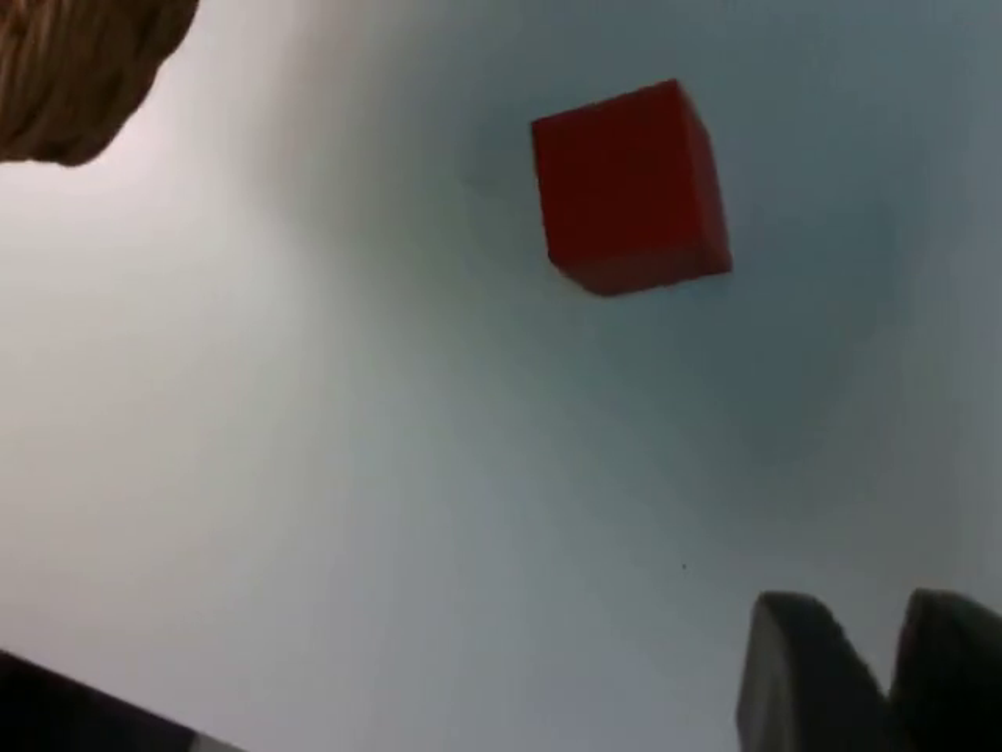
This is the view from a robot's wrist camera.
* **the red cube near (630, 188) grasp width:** 6.0 centimeters
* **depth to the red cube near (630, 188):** 29.2 centimeters
